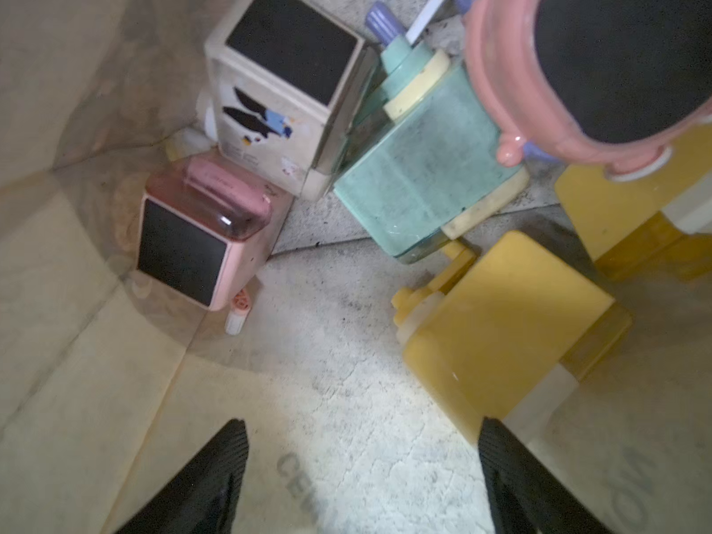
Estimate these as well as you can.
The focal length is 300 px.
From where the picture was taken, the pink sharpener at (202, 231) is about 15.4cm away.
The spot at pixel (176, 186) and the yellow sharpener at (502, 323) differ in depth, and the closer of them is the yellow sharpener at (502, 323).
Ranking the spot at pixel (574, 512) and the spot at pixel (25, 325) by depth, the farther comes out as the spot at pixel (25, 325).
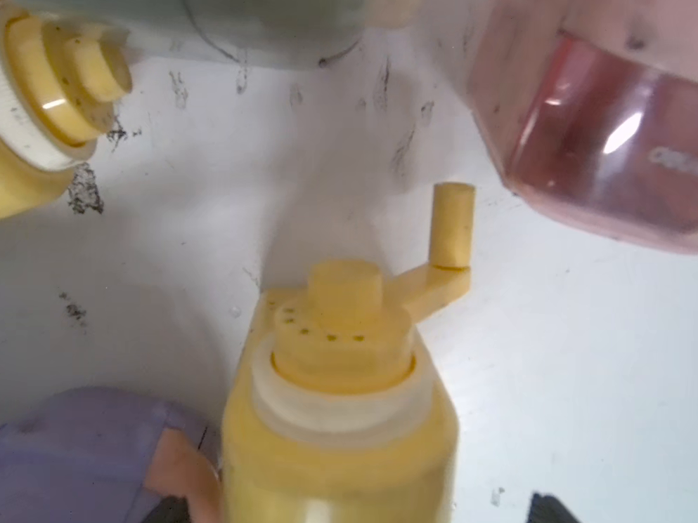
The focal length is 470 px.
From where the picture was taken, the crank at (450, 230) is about 12.1cm away.
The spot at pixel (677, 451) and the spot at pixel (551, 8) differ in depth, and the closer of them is the spot at pixel (551, 8).
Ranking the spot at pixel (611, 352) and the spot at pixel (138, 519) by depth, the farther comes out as the spot at pixel (611, 352).
